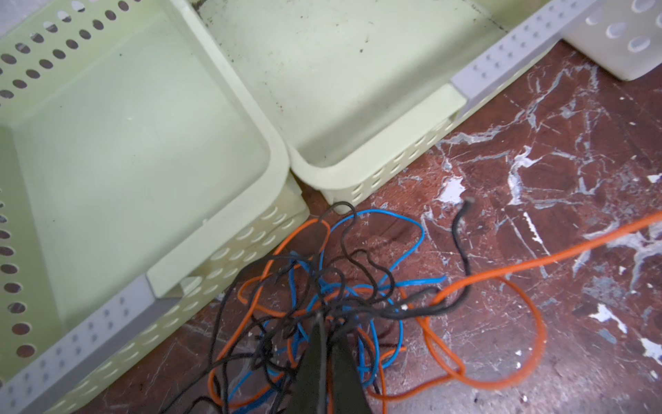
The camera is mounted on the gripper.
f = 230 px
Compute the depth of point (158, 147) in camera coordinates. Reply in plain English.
Point (158, 147) sits 19.8 centimeters from the camera.
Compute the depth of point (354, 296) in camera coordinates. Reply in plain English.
Point (354, 296) sits 14.8 centimeters from the camera.
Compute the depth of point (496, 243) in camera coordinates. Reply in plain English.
Point (496, 243) sits 14.6 centimeters from the camera.
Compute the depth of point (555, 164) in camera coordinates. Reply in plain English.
Point (555, 164) sits 15.4 centimeters from the camera.
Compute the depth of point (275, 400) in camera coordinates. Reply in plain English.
Point (275, 400) sits 14.0 centimeters from the camera.
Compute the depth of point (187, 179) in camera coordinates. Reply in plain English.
Point (187, 179) sits 18.5 centimeters from the camera.
